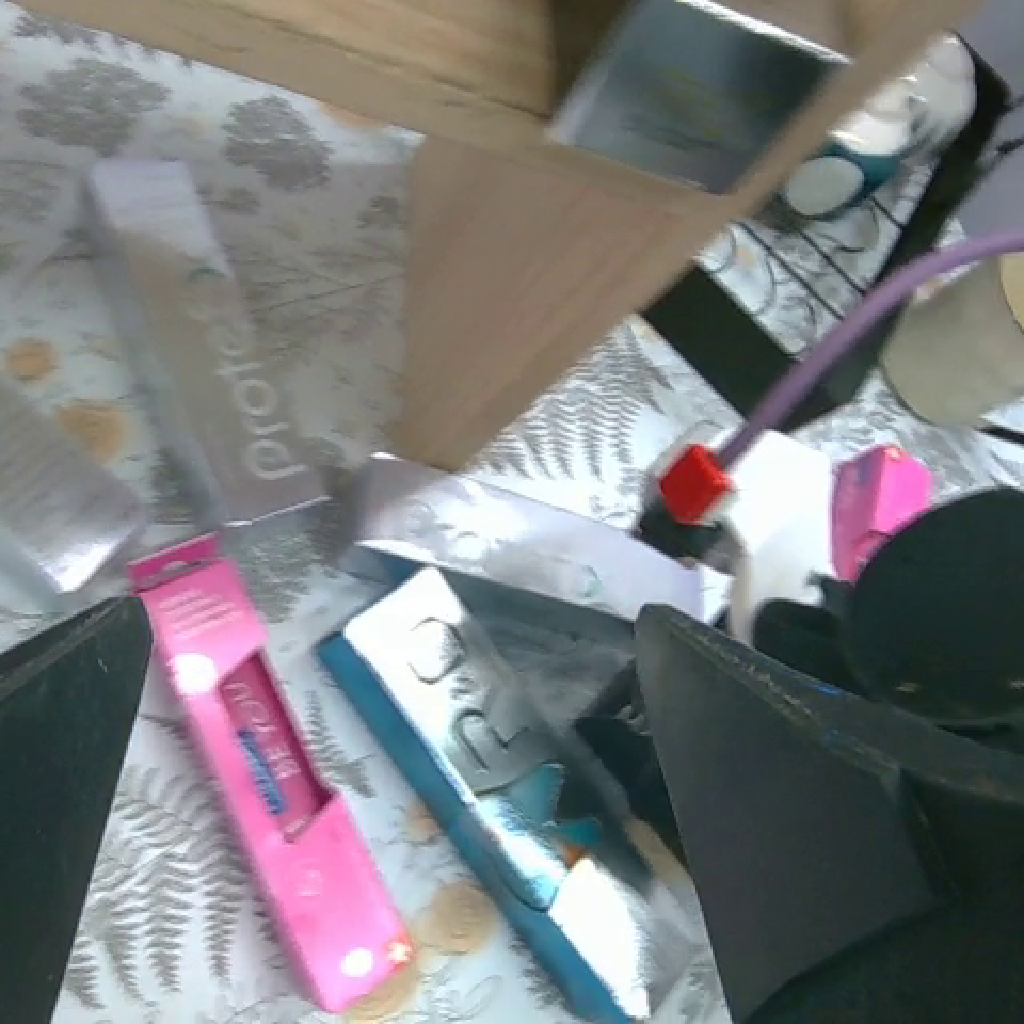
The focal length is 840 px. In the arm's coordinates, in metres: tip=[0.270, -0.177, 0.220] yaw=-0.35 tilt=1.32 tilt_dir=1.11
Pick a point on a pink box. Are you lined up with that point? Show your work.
Pink box: pixel (340, 926)
Where the gripper would land if lowered straight down: (206, 749)
Offset right in the image ≈ 0.052 m
Offset up in the image ≈ -0.057 m
Image right, in the arm's axes = (cos(yaw), sin(yaw)) = (cos(-0.35), sin(-0.35)) = (0.939, -0.343)
Image up, in the arm's axes = (-sin(yaw), cos(yaw)) = (0.343, 0.939)
Move = offset right × image right + offset up × image up = 0.052 × (0.939, -0.343) + (-0.057) × (0.343, 0.939) = (0.029, -0.071) m
Goal = tip + move = (0.270, -0.177) + (0.029, -0.071) = (0.299, -0.248) m
Length of the move = √(0.029² + (-0.071)²) = 0.077 m
Lined up (within 0.02 m)? 0.077 ≥ 0.02, so no
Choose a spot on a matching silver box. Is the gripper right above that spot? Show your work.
Matching silver box: pixel (222, 414)
Where the gripper would land if lowered straight down: (206, 749)
Offset right in the image ≈ -0.008 m
Offset up in the image ≈ 0.126 m
Image right, in the arm's axes = (cos(yaw), sin(yaw)) = (cos(-0.35), sin(-0.35)) = (0.939, -0.343)
Image up, in the arm's axes = (-sin(yaw), cos(yaw)) = (0.343, 0.939)
Move = offset right × image right + offset up × image up = -0.008 × (0.939, -0.343) + 0.126 × (0.343, 0.939) = (0.036, 0.121) m
Goal = tip + move = (0.270, -0.177) + (0.036, 0.121) = (0.306, -0.056) m
Length of the move = √(0.036² + 0.121²) = 0.126 m
Lined up (within 0.02 m)? 0.126 ≥ 0.02, so no
